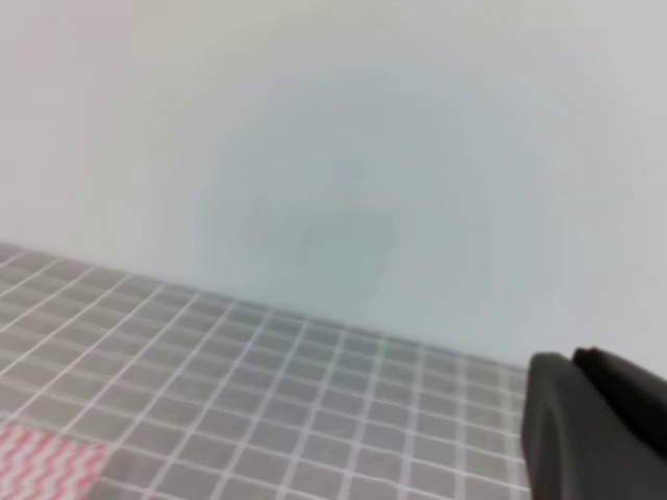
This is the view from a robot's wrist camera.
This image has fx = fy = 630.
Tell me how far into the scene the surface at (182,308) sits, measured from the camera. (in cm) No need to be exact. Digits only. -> 74
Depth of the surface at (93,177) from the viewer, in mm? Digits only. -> 771
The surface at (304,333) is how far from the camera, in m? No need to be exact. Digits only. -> 0.74
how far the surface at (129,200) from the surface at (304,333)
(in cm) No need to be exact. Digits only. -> 27
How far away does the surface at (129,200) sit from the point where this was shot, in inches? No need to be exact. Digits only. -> 30
